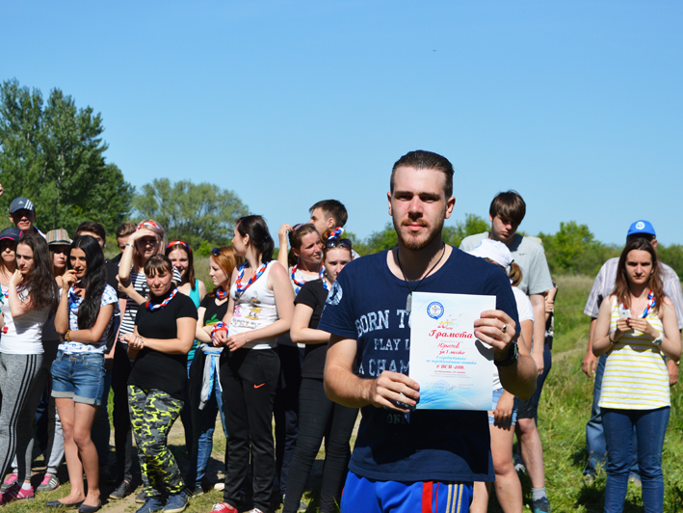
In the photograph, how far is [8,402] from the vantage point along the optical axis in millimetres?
5450

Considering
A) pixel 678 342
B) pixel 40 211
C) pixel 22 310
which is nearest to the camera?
pixel 678 342

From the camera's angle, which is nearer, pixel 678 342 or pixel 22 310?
pixel 678 342

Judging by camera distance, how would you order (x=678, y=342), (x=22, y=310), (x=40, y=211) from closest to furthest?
(x=678, y=342), (x=22, y=310), (x=40, y=211)

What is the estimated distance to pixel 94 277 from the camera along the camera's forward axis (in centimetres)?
546

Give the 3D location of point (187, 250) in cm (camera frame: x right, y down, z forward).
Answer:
(-154, -6, 638)

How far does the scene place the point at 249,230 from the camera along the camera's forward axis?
5334 mm

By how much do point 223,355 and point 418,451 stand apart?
10.3 feet

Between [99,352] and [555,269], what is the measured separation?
6097 centimetres

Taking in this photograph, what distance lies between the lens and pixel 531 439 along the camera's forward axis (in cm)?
510

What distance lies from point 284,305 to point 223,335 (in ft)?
1.80

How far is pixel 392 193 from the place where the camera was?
254 centimetres

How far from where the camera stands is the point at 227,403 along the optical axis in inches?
203

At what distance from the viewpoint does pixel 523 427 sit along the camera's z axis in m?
5.12

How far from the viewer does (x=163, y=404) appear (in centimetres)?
510

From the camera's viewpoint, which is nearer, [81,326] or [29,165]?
[81,326]

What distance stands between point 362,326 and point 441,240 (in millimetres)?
454

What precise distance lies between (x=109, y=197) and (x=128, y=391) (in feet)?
186

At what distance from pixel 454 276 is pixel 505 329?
0.31 metres

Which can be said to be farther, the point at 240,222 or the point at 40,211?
the point at 40,211

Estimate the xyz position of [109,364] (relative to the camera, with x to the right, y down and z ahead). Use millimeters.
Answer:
(-2124, 983, 5832)

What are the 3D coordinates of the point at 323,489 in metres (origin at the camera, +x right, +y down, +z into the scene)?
(-0.14, 1.78, 4.93)

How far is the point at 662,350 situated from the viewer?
464 cm
